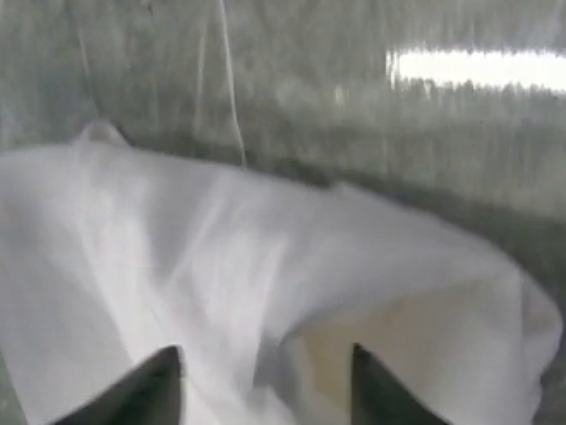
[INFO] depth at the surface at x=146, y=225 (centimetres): 20.1
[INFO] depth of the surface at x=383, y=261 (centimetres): 15.8
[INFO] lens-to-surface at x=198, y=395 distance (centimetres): 18.1
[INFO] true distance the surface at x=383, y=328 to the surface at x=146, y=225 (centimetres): 7.7
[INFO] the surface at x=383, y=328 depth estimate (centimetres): 17.3
